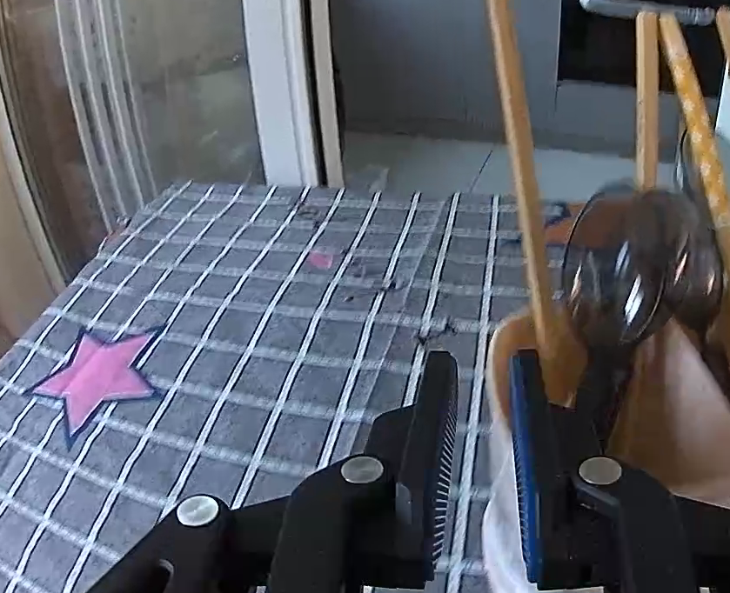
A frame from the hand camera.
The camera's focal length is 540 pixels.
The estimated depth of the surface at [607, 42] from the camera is 1531 millimetres.
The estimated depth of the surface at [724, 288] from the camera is 168 millimetres.
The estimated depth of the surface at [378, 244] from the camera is 461 millimetres.
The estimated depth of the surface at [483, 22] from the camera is 1665 millimetres.
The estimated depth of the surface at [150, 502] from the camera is 276 millimetres.
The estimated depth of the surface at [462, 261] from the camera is 423 millimetres.
